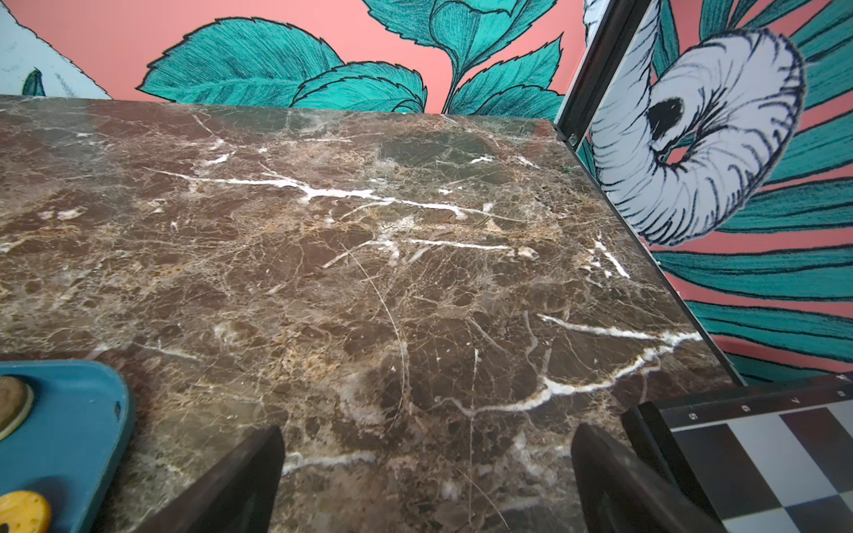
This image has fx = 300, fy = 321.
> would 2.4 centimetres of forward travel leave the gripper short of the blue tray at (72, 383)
yes
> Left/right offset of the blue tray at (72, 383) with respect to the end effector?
About 164 millimetres to the left.
